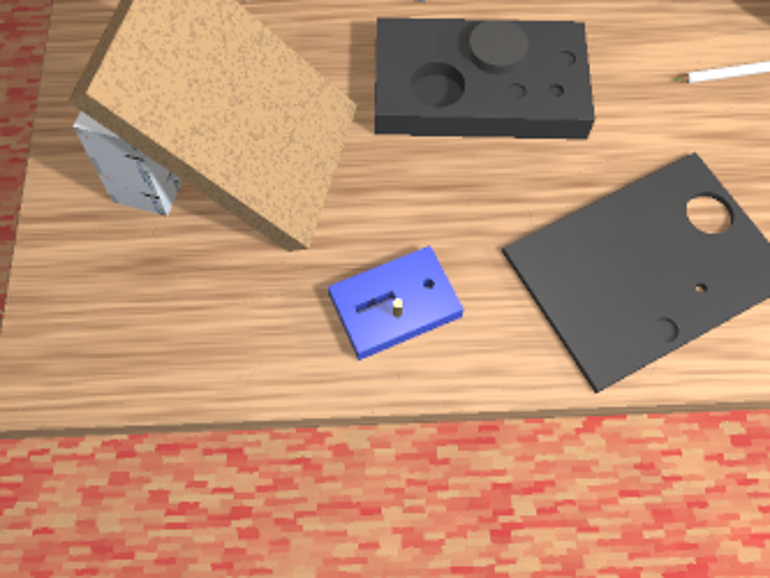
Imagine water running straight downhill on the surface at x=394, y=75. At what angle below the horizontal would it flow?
0°
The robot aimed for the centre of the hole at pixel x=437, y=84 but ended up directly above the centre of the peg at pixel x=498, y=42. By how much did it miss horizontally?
2.6 inches
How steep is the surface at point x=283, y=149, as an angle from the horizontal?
47°
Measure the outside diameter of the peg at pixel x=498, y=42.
2.0 inches
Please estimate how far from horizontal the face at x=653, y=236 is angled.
0°
